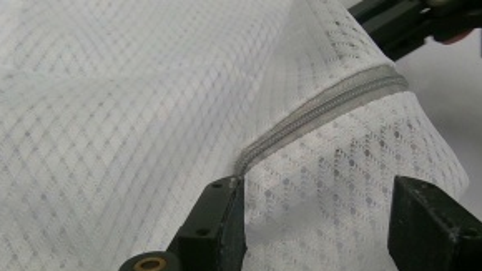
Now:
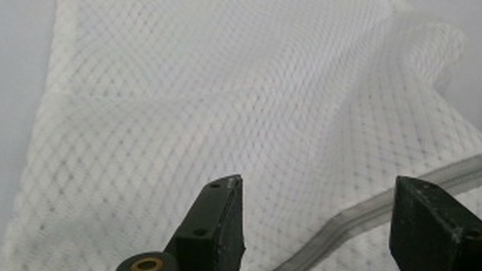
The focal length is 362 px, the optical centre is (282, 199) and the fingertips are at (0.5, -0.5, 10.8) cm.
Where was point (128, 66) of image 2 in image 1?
[79, 40]
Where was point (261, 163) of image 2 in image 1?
[220, 145]
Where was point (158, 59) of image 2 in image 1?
[115, 33]
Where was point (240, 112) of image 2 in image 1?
[196, 89]
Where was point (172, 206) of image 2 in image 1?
[111, 189]
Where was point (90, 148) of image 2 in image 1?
[21, 124]
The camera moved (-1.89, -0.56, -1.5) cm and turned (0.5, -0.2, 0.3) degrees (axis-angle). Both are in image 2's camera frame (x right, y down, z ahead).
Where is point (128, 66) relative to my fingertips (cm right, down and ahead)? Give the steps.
Same point in image 1: (79, 40)
Lens distortion: small
Corrected for the turn = (79, 40) rotated by (-0.5, 0.2, -0.3) degrees = (81, 45)
Parallax in x = 81 - 128 = -47 px
Pixels from centre = 81 - 282 = -201 px
Depth = (focal length * move right - pixels from centre * move ahead) / parallax = (362 * (-1.89) - (-201) * (-1.5)) / (-47) = (-684.18 - 301.5) / (-47) = -985.68 / (-47) = 21.0 cm
Right of the camera = (x - centre x) * depth / focal length = (128 - 282) * 21.0 / 362 = -8.9 cm
Down from the camera = (y - centre y) * depth / focal length = (66 - 199) * 21.0 / 362 = -7.7 cm
Offset = (right, down, depth) - fingertips = (-8.9, -7.7, 21.0) - (0.5, -0.5, 10.8) = (-9.4, -7.2, 10.2) cm
If I closed now, would that point be between the fingertips? no
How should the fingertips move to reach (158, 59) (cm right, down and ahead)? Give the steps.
Same point in image 1: (115, 33)
Lens distortion: small
Corrected for the turn = (115, 33) rotated by (-0.5, 0.2, -0.3) degrees = (116, 38)
Parallax in x = 116 - 158 = -42 px
Pixels from centre = 116 - 282 = -166 px
Depth = (focal length * move right - pixels from centre * move ahead) / parallax = (362 * (-1.89) - (-166) * (-1.5)) / (-42) = (-684.18 - 249) / (-42) = -933.18 / (-42) = 22.2 cm
Right of the camera = (x - centre x) * depth / focal length = (158 - 282) * 22.2 / 362 = -7.6 cm
Down from the camera = (y - centre y) * depth / focal length = (59 - 199) * 22.2 / 362 = -8.6 cm
Offset = (right, down, depth) - fingertips = (-7.6, -8.6, 22.2) - (0.5, -0.5, 10.8) = (-8.1, -8.1, 11.4) cm
If I closed now, would that point be between the fingertips? no
